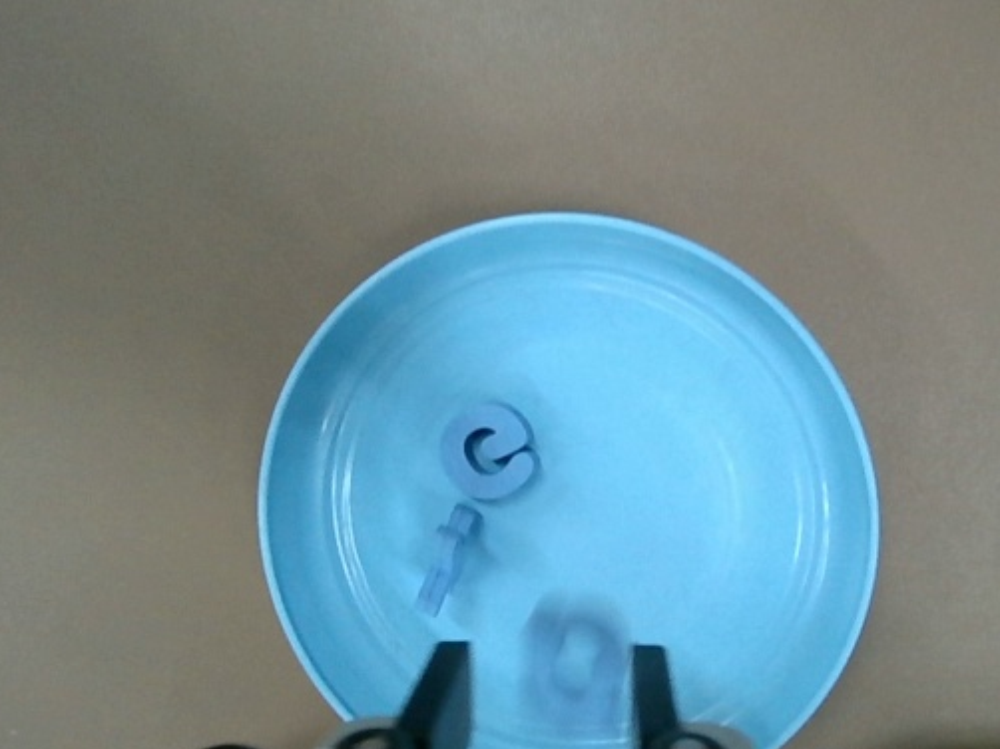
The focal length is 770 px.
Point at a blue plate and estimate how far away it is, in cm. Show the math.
Pixel: (751, 433)
Edges: (284, 629), (849, 396)
Size in the image = sqrt((849 - 284)^2 + (629 - 396)^2) = 611 px
Real size ≈ 19.6 cm
Distance = focal length * real size / size in the image = 770 * 19.6 / 611 = 24.7 cm
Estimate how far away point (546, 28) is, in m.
0.248
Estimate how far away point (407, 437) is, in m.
0.263
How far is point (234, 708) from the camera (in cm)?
29.1
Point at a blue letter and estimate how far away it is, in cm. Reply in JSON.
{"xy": [576, 660], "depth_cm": 26.9}
